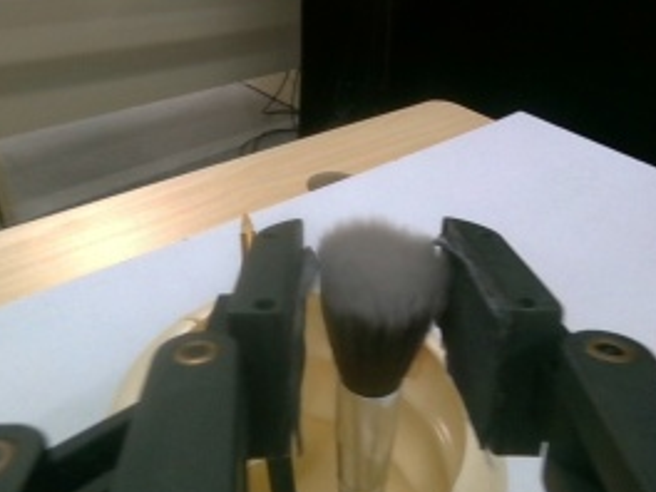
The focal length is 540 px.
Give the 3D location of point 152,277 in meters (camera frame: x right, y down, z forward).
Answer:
(-0.100, 0.018, 0.308)

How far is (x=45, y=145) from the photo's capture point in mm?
1562

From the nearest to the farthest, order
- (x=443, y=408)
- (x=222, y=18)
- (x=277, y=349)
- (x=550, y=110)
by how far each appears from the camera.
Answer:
(x=277, y=349) < (x=443, y=408) < (x=550, y=110) < (x=222, y=18)

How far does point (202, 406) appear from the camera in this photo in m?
0.061

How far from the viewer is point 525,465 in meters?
0.235

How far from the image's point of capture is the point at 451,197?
412 mm

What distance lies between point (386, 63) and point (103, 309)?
1.323 m

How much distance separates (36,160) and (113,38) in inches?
17.12

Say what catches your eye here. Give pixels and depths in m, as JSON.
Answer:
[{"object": "makeup brush", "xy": [376, 306], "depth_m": 0.093}]

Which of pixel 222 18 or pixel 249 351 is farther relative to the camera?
pixel 222 18

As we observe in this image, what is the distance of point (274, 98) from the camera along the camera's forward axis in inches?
82.14

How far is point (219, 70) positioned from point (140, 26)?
0.306 m

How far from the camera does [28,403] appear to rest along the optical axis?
235 millimetres

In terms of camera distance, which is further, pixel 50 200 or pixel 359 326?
pixel 50 200

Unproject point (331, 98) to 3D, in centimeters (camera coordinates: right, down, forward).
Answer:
(0.9, -40.4, 146.3)

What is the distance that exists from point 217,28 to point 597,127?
109.6 centimetres

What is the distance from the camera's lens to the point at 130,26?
1.382 m

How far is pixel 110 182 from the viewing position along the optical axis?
1.598 metres
